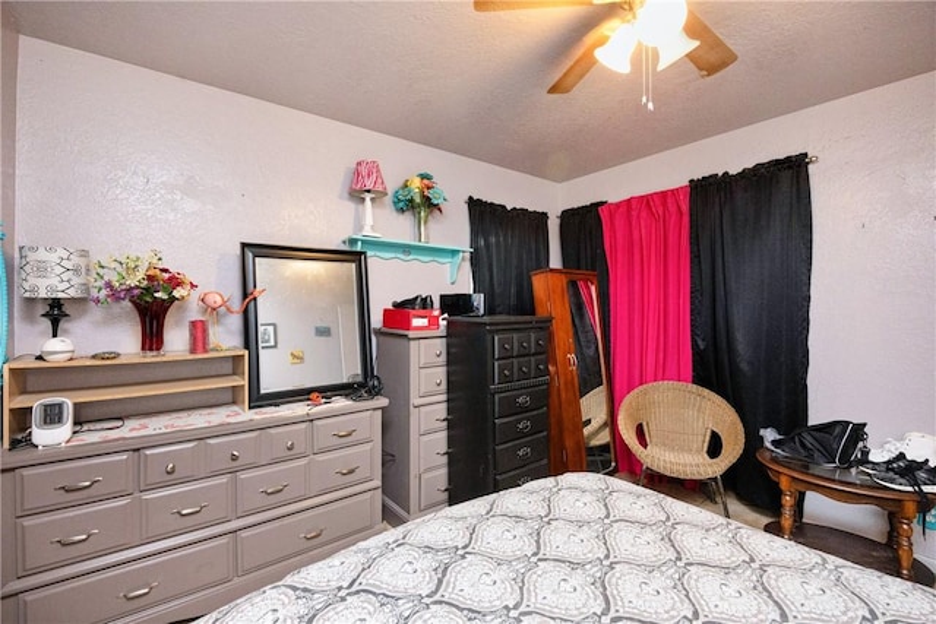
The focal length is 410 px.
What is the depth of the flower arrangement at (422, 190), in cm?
278.7
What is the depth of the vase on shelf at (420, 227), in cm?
282.4
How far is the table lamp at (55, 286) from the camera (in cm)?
163.5
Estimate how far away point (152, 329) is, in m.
1.92
